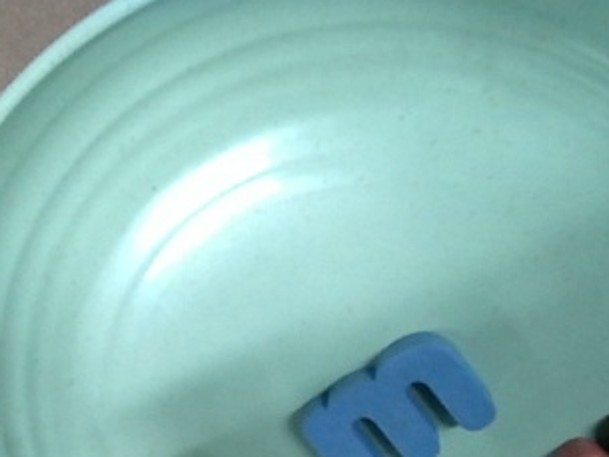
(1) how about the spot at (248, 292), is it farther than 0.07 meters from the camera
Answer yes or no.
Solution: yes
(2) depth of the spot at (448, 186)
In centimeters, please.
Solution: about 16.1 centimeters
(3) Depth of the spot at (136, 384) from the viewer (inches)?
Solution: about 6.9 inches
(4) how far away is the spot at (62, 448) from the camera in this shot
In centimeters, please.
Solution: about 17.8 centimeters
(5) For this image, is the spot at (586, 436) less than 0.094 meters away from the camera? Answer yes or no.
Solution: no
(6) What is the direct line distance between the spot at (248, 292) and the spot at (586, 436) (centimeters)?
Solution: about 7.9 centimeters
